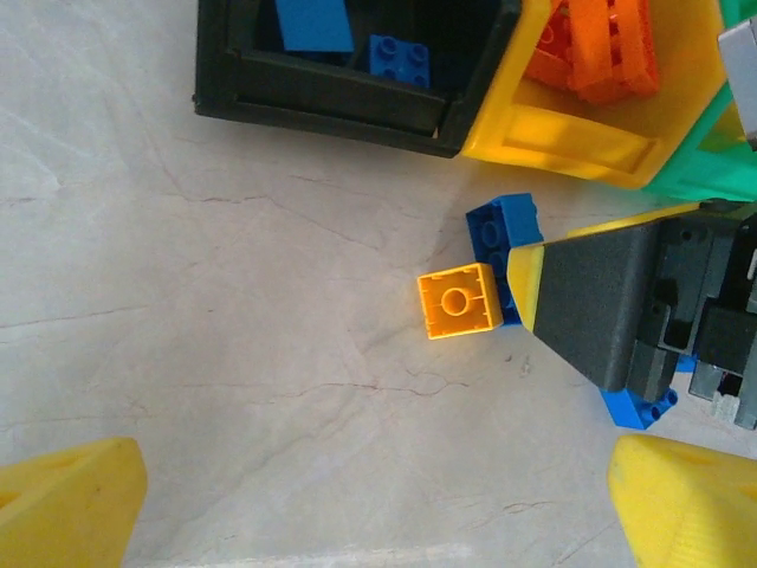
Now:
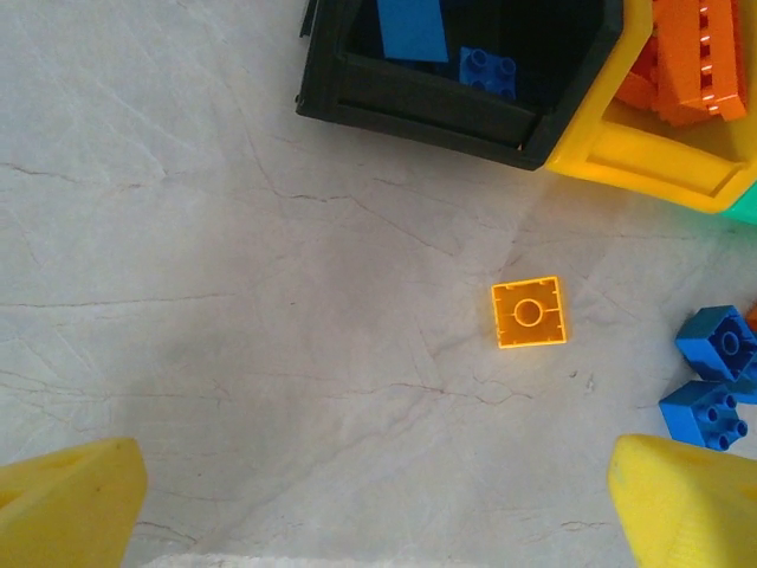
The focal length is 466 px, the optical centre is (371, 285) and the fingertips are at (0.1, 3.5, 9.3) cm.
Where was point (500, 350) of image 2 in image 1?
[431, 341]
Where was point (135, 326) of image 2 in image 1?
[37, 348]
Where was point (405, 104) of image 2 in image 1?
[309, 98]
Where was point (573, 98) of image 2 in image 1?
[480, 82]
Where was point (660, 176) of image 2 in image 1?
[578, 156]
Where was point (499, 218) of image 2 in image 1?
[424, 208]
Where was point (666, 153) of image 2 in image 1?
[580, 132]
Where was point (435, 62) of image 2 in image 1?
[341, 52]
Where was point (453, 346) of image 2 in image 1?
[383, 340]
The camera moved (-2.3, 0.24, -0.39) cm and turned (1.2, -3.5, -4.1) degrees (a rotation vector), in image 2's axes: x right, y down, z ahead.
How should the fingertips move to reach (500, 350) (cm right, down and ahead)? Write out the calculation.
In image 1: (431, 341)
Lens distortion: small
Without the rotation = (431, 341) rotated by (-1.2, 3.5, 4.1) degrees = (456, 357)
Shift in x = 456 - 500 = -44 px
Pixels from centre = 456 - 371 = 85 px
Depth = (focal length * move right - pixels from centre * move ahead) / shift = (466 * (-2.3) - 85 * (-0.39)) / (-44) = (-1071.8 - (-33.15)) / (-44) = -1038.65 / (-44) = 23.6 cm
Right of the camera = (x - centre x) * depth / focal length = (500 - 371) * 23.6 / 466 = 6.5 cm
Down from the camera = (y - centre y) * depth / focal length = (350 - 285) * 23.6 / 466 = 3.3 cm
Offset = (right, down, depth) - fingertips = (6.5, 3.3, 23.6) - (0.1, 3.5, 9.3) = (6.4, -0.2, 14.3) cm
Would the fingertips close on that exact spot? no
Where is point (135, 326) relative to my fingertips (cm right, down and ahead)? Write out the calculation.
In image 1: (37, 348)
Lens distortion: small
Without the rotation = (37, 348) rotated by (-1.2, 3.5, 4.1) degrees = (74, 333)
Shift in x = 74 - 135 = -61 px
Pixels from centre = 74 - 371 = -297 px
Depth = (focal length * move right - pixels from centre * move ahead) / shift = (466 * (-2.3) - (-297) * (-0.39)) / (-61) = (-1071.8 - 115.83) / (-61) = -1187.63 / (-61) = 19.5 cm
Right of the camera = (x - centre x) * depth / focal length = (135 - 371) * 19.5 / 466 = -9.9 cm
Down from the camera = (y - centre y) * depth / focal length = (326 - 285) * 19.5 / 466 = 1.7 cm
Offset = (right, down, depth) - fingertips = (-9.9, 1.7, 19.5) - (0.1, 3.5, 9.3) = (-10.0, -1.8, 10.2) cm
Would the fingertips close on that exact spot? no
